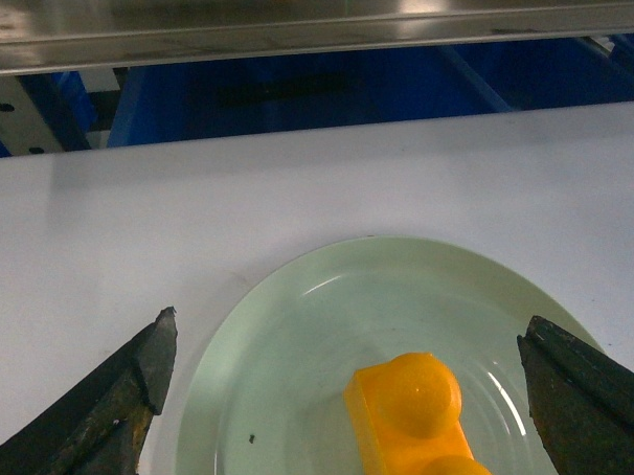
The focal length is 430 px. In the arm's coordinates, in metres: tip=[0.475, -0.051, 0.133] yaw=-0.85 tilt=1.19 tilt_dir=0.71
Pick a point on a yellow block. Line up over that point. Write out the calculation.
Yellow block: pixel (415, 416)
Where the gripper would land: (329, 435)
Offset right in the picture: about 0.024 m
Offset up in the picture: about -0.008 m (as if seen from straight overhead; perspective puts the point's pixel above the landing spot)
Picture right, in the arm's axes = (cos(yaw), sin(yaw)) = (cos(-0.85), sin(-0.85)) = (0.660, -0.751)
Picture up, in the arm's axes = (-sin(yaw), cos(yaw)) = (0.751, 0.660)
Move = offset right * picture right + offset up * picture up = 0.024 * (0.660, -0.751) + (-0.008) * (0.751, 0.660) = (0.010, -0.023) m
Target = tip + move = (0.475, -0.051) + (0.010, -0.023) = (0.485, -0.074) m
Distance to move = sqrt(0.010^2 + (-0.023)^2) = 0.025 m
Already lined up (within 0.02 m)? 0.025 >= 0.02, so no
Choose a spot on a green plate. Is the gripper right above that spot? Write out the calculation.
Green plate: pixel (278, 349)
Where the gripper would land: (329, 435)
Offset right in the picture: about -0.022 m
Offset up in the picture: about 0.035 m
Picture right, in the arm's axes = (cos(yaw), sin(yaw)) = (cos(-0.85), sin(-0.85)) = (0.660, -0.751)
Picture up, in the arm's axes = (-sin(yaw), cos(yaw)) = (0.751, 0.660)
Move = offset right * picture right + offset up * picture up = -0.022 * (0.660, -0.751) + 0.035 * (0.751, 0.660) = (0.012, 0.040) m
Target = tip + move = (0.475, -0.051) + (0.012, 0.040) = (0.487, -0.011) m
Distance to move = sqrt(0.012^2 + 0.040^2) = 0.042 m
Lined up (within 0.02 m)? 0.042 >= 0.02, so no
